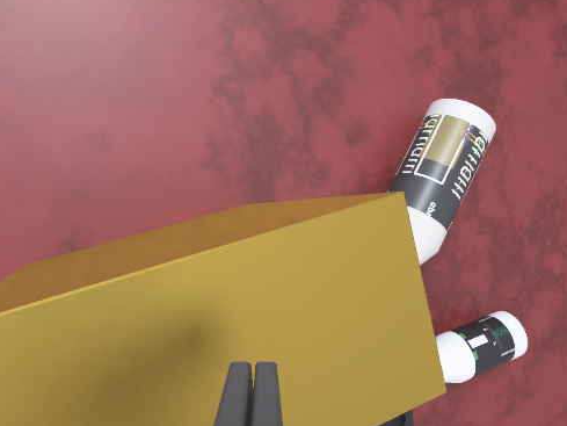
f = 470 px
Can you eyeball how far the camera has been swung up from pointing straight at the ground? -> 20 degrees
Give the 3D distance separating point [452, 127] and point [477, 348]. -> 18.7 cm
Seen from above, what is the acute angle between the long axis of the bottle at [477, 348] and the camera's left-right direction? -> 14 degrees
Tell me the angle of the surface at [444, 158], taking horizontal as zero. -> 29 degrees
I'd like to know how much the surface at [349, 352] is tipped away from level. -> 0 degrees
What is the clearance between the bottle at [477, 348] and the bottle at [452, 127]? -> 6.1 cm
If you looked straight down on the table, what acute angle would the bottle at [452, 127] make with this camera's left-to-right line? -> 61 degrees
